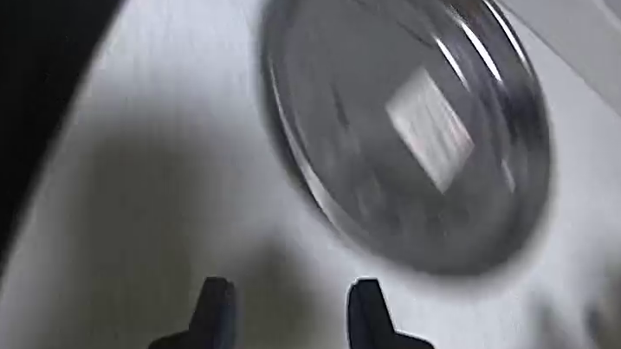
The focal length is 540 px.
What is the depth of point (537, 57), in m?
0.32
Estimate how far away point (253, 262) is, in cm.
18.8
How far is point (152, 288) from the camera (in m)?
0.17
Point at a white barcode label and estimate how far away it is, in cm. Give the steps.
Location: (422, 115)
Edge pixels: (402, 87), (459, 170)
Apparent size = sqrt((459 - 402)**2 + (170 - 87)**2) = 101 px
Real size ~ 5.0 cm
Depth = focal length * real size / apparent size = 540 * 5.0 / 101 = 26.7 cm
